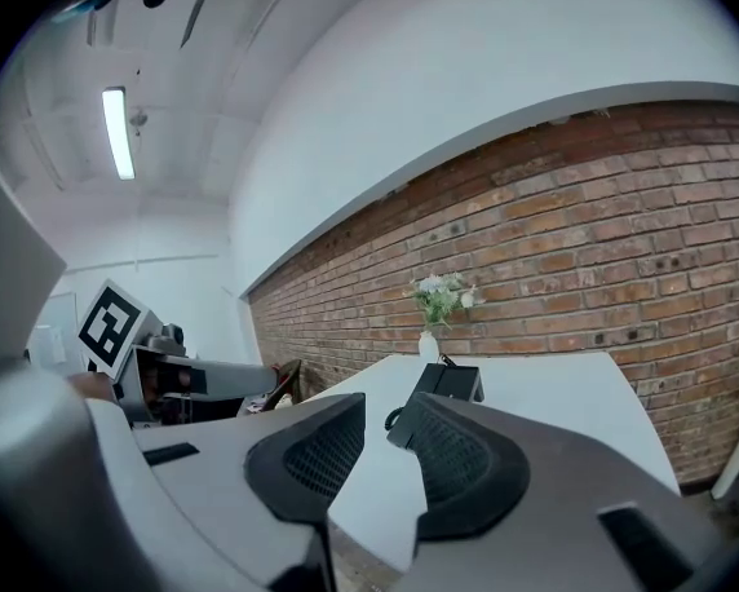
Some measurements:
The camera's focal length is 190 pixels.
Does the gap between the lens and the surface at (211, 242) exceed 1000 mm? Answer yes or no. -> yes
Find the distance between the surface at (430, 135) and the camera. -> approx. 48.1 cm
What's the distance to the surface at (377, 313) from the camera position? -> approx. 91.6 cm
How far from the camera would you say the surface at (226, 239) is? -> approx. 281.7 cm
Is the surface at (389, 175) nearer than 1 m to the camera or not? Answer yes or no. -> yes
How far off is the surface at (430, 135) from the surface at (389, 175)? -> approx. 18.9 cm
